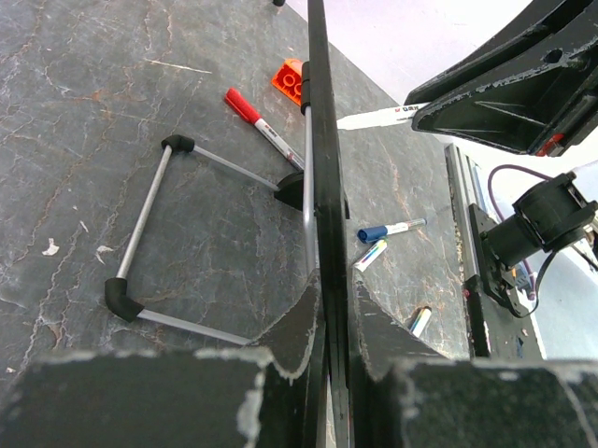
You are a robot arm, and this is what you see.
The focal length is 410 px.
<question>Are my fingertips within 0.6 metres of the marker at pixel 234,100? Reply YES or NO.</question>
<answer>YES</answer>
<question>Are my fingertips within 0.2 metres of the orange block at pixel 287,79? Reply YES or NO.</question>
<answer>NO</answer>
